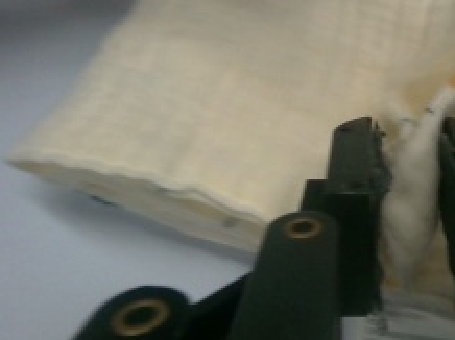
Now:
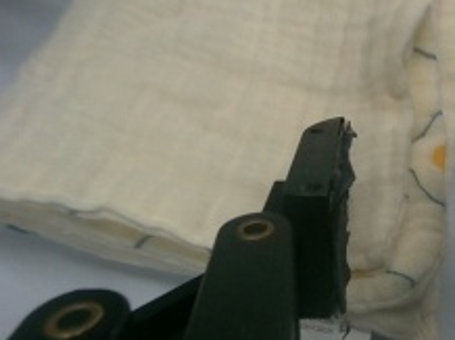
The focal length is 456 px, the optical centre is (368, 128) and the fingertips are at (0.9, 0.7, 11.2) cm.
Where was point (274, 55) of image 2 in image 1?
[355, 36]
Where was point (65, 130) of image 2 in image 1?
[154, 105]
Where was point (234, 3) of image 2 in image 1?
out of view
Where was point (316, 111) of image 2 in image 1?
[395, 95]
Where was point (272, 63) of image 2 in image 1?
[353, 44]
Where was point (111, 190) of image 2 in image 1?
[200, 169]
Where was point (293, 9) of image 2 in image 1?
out of view
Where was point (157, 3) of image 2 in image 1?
out of view
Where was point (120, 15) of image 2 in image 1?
out of view
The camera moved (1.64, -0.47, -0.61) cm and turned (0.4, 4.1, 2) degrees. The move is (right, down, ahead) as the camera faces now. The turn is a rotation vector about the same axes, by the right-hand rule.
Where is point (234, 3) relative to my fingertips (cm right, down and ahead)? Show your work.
Match in image 1: out of view, so can't triangulate
Estimated depth ≈ 16.1 cm
Right of the camera = (x - centre x) * depth / focal length = (234 - 368) * 16.1 / 456 = -4.7 cm
Down from the camera = (y - centre y) * depth / focal length = (3 - 128) * 16.1 / 456 = -4.4 cm
Offset = (right, down, depth) - fingertips = (-4.7, -4.4, 16.1) - (0.9, 0.7, 11.2) = (-5.6, -5.1, 4.9) cm
Would the fingertips close on that exact spot? no
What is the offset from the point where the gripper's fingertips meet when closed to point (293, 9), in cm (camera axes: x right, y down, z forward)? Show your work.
Match in image 1: out of view, so can't triangulate
Estimated depth ≈ 15.8 cm
Right of the camera = (x - centre x) * depth / focal length = (293 - 368) * 15.8 / 456 = -2.6 cm
Down from the camera = (y - centre y) * depth / focal length = (9 - 128) * 15.8 / 456 = -4.1 cm
Offset = (right, down, depth) - fingertips = (-2.6, -4.1, 15.8) - (0.9, 0.7, 11.2) = (-3.5, -4.8, 4.6) cm
Would the fingertips close on that exact spot? no
